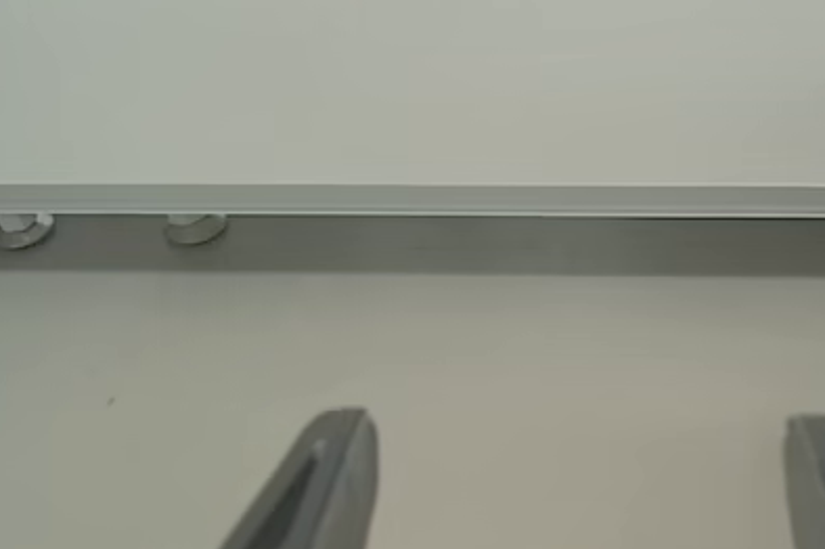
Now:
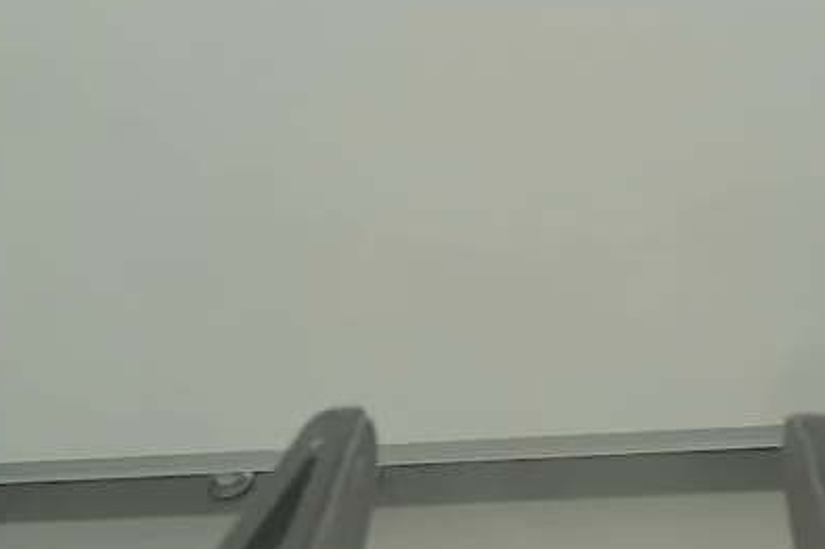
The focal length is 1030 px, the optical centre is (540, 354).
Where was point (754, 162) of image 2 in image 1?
out of view
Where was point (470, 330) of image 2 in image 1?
[320, 18]
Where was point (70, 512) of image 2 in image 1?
out of view
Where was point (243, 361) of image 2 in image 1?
out of view
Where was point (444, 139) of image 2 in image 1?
out of view
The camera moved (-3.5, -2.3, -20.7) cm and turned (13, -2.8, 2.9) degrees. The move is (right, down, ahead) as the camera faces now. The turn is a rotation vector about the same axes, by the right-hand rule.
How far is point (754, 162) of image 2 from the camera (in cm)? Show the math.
Match in image 1: out of view, so can't triangulate
Estimated depth ≈ 63.6 cm
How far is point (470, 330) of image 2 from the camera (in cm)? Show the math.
Match in image 1: (320, 18)
Lens distortion: small
With the camera's turn undone = (320, 18) rotated by (-13, 2.8, -2.9) degrees = (371, 274)
Shift in x = 371 − 470 = -99 px
Pixels from centre = 371 − 540 = -169 px
Depth = (focal length × move right − pixels from centre × move ahead) / shift = (1030 × (-3.5) − (-169) × (-20.7)) / (-99) = (-3605 − 3498.3) / (-99) = -7103.3 / (-99) = 71.8 cm
